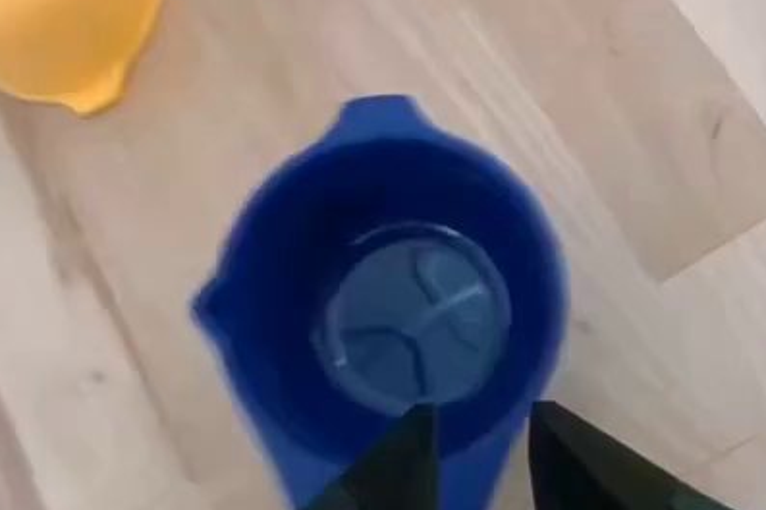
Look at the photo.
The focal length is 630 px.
[request] How far does the navy cup at (413, 327) sit from the gripper fingertips?
(A) 6.2cm
(B) 12.7cm
[reply] A
